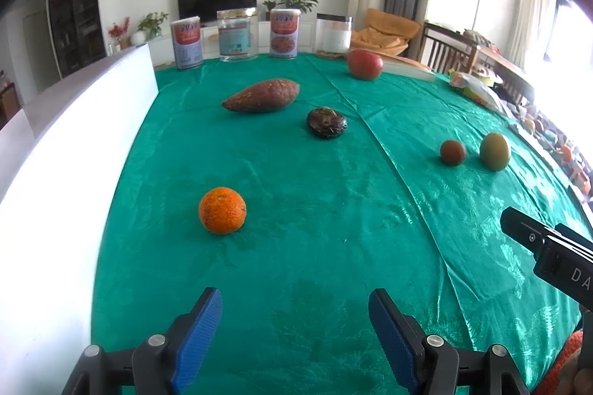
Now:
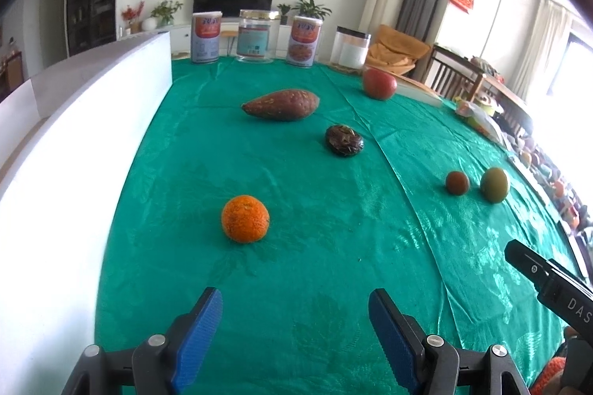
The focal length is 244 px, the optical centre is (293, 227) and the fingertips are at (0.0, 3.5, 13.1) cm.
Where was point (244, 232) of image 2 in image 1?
[219, 223]
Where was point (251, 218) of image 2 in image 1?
[224, 208]
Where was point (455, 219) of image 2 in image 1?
[453, 190]
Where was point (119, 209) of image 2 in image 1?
[110, 217]
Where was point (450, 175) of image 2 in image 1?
[444, 145]
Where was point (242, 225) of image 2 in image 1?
[216, 216]
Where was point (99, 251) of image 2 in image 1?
[93, 258]
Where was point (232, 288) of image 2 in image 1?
[211, 280]
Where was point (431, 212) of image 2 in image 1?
[425, 185]
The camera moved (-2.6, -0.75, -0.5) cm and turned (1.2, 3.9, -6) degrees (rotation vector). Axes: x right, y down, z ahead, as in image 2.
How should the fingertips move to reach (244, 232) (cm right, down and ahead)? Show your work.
Match in image 1: (219, 223)
Lens distortion: small
Corrected for the turn = (219, 223) rotated by (-1.2, -3.9, 6) degrees = (201, 219)
Disparity in x = 201 - 244 = -43 px
Pixels from centre = 201 - 293 = -92 px
Depth = (focal length * move right - pixels from centre * move ahead) / disparity = (244 * (-2.6) - (-92) * (-0.5)) / (-43) = (-634.4 - 46) / (-43) = -680.4 / (-43) = 15.8 cm
Right of the camera = (x - centre x) * depth / focal length = (244 - 293) * 15.8 / 244 = -3.2 cm
Down from the camera = (y - centre y) * depth / focal length = (232 - 227) * 15.8 / 244 = 0.3 cm
Offset = (right, down, depth) - fingertips = (-3.2, 0.3, 15.8) - (0.0, 3.5, 13.1) = (-3.2, -3.2, 2.7) cm
Between the fingers? no
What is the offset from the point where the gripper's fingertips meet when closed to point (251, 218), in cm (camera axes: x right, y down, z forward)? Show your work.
Match in image 1: (224, 208)
Lens distortion: small
Corrected for the turn = (224, 208) rotated by (-1.2, -3.9, 6) degrees = (208, 205)
Disparity in x = 208 - 251 = -43 px
Pixels from centre = 208 - 293 = -85 px
Depth = (focal length * move right - pixels from centre * move ahead) / disparity = (244 * (-2.6) - (-85) * (-0.5)) / (-43) = (-634.4 - 42.5) / (-43) = -676.9 / (-43) = 15.7 cm
Right of the camera = (x - centre x) * depth / focal length = (251 - 293) * 15.7 / 244 = -2.7 cm
Down from the camera = (y - centre y) * depth / focal length = (218 - 227) * 15.7 / 244 = -0.6 cm
Offset = (right, down, depth) - fingertips = (-2.7, -0.6, 15.7) - (0.0, 3.5, 13.1) = (-2.7, -4.1, 2.6) cm
Between the fingers? no
